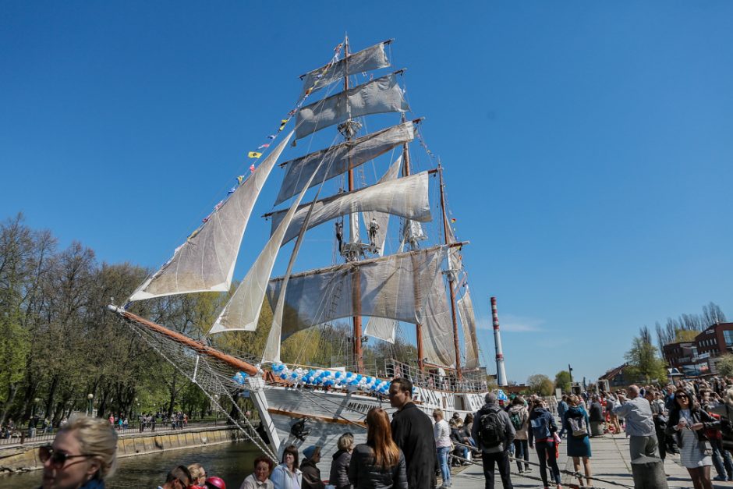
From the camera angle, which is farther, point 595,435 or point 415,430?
point 595,435

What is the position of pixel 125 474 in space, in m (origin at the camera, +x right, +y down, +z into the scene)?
(-12.39, 11.81, 25.36)

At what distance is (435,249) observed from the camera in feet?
98.1

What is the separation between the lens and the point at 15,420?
37.1 meters

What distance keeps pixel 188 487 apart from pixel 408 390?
2.31 metres

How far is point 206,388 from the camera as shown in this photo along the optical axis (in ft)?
60.5

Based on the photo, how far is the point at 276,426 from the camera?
16.3m

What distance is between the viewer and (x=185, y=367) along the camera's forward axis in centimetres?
1806

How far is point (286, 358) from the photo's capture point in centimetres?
3866

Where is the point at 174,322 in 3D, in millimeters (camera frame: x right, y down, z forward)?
(-15998, 6490, 41125)

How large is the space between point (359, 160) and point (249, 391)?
73.9ft

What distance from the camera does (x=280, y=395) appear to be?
1627 centimetres

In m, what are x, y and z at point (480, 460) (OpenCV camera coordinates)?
(3.39, 6.41, 14.66)

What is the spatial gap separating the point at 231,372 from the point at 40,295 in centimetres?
2543

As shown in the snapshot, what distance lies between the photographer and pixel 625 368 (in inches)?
3120

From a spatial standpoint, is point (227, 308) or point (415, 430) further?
point (227, 308)

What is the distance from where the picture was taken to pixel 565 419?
9266mm

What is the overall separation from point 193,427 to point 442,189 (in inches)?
1148

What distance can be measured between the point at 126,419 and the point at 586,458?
135 feet

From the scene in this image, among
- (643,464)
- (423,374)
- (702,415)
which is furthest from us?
(423,374)

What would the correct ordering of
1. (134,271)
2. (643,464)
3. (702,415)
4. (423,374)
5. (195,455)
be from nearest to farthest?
(643,464) < (702,415) < (423,374) < (195,455) < (134,271)

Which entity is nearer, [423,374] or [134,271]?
[423,374]

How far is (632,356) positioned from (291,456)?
255 feet
